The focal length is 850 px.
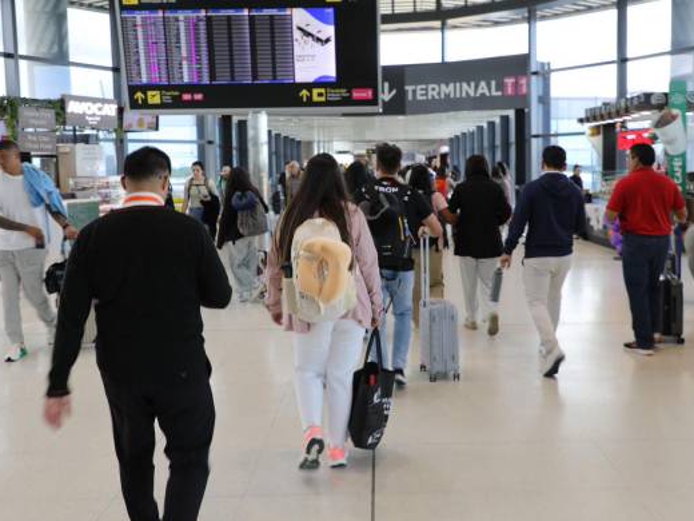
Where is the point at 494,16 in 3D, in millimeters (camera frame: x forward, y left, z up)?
(24257, -4260, 7036)

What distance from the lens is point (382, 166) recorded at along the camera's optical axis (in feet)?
16.7

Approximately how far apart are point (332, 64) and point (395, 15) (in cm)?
1812

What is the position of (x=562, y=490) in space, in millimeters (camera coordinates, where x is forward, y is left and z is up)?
(3508, -904, -965)

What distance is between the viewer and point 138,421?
2.62 m

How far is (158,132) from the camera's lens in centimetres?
2437

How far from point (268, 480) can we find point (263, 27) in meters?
5.12

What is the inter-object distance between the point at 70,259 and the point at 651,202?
4513 millimetres

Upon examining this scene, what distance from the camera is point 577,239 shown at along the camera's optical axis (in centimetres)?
1700

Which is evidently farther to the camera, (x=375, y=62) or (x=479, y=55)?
(x=479, y=55)

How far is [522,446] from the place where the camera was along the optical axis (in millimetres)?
4103

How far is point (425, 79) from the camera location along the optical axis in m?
15.2

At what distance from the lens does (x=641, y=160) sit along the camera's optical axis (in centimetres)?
599

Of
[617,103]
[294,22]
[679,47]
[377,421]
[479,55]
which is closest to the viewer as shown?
[377,421]

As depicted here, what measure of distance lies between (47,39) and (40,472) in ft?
64.4

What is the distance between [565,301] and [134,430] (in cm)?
678

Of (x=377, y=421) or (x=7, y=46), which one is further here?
(x=7, y=46)

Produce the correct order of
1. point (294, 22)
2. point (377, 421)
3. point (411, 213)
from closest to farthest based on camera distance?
1. point (377, 421)
2. point (411, 213)
3. point (294, 22)

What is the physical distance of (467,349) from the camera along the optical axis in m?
6.51

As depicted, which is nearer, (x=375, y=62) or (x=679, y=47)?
(x=375, y=62)

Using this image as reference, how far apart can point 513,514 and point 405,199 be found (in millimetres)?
2309

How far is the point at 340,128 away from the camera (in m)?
30.6

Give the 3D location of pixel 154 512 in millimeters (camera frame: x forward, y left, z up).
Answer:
(2788, 628, -821)
